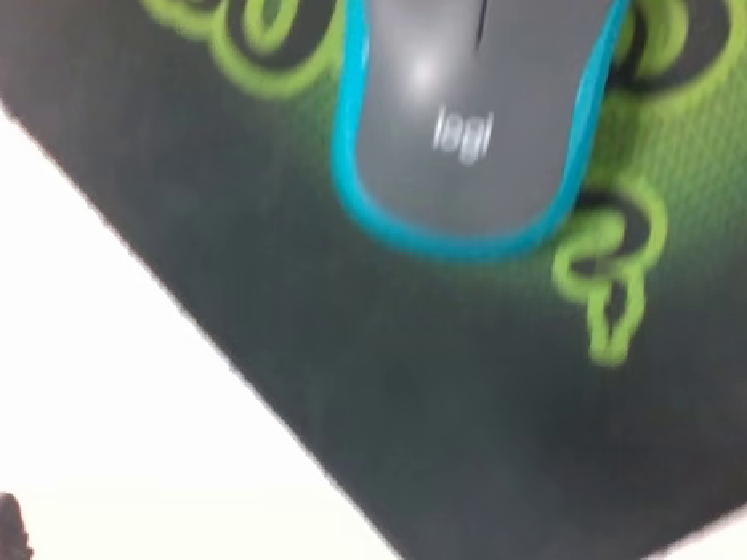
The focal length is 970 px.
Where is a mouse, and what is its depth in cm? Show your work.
Pixel: (486, 74)
Edges: (341, 75), (602, 94)
Size in the image = √((602 − 341)² + (94 − 75)²) = 262 px
Physical size ≈ 5.3 cm
Distance from the camera = focal length × physical size ÷ size in the image = 970 × 5.3 ÷ 262 = 19.6 cm
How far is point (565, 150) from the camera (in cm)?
19.5
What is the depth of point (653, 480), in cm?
25.1
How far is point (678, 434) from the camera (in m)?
0.25
